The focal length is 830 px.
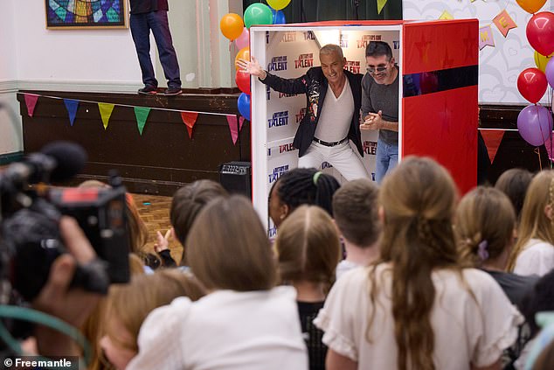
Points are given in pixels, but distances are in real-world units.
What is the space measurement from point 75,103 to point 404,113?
14.2ft

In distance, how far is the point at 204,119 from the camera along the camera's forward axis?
7383mm

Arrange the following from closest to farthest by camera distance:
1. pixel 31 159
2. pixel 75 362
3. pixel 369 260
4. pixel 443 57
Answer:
pixel 31 159, pixel 75 362, pixel 369 260, pixel 443 57

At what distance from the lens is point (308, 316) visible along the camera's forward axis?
2244 millimetres

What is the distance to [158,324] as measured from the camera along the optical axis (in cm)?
169

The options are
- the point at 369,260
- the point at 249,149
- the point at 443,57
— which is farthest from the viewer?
the point at 249,149

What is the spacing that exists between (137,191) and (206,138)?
0.97m

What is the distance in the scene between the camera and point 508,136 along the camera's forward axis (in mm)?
6430

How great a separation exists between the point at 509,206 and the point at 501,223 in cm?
7

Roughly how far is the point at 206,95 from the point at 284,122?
183 centimetres

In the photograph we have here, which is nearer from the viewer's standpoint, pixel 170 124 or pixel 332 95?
pixel 332 95

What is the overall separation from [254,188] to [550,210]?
298cm

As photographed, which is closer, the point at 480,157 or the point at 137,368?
the point at 137,368

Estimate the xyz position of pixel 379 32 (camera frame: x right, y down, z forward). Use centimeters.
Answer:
(71, -105, 573)

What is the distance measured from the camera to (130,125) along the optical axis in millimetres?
7898

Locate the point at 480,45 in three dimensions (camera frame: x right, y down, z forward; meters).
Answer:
(1.61, -1.11, 6.55)

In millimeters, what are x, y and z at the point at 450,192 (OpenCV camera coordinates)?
(408, 18, 1943)

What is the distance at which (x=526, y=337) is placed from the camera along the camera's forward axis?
214 centimetres

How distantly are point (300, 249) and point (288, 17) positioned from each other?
18.7 ft

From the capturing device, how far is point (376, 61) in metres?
5.22

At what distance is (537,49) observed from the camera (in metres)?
5.25

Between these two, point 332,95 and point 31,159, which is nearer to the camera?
point 31,159

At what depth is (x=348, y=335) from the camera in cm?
197
